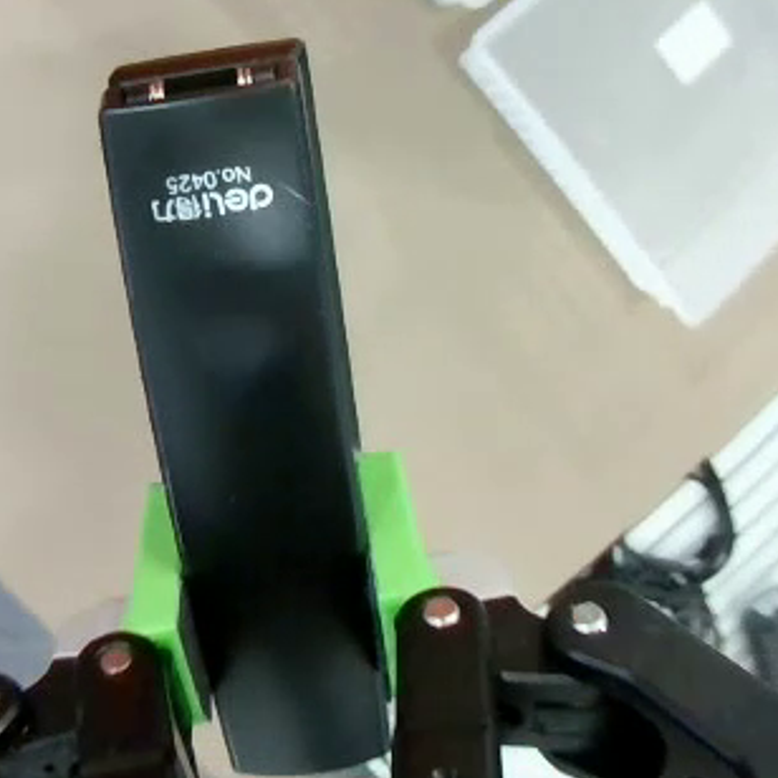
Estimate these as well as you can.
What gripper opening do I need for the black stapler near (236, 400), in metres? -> 0.026
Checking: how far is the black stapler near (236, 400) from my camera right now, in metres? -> 0.117
